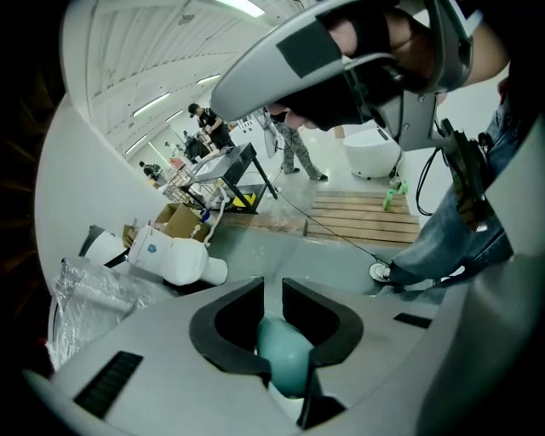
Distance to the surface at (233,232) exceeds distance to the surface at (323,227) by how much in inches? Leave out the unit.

9.8

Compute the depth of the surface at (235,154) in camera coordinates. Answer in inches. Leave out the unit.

46.8

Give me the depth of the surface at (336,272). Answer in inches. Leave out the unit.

32.5

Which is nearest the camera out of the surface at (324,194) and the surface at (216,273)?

surface at (216,273)

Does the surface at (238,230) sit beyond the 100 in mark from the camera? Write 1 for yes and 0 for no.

0

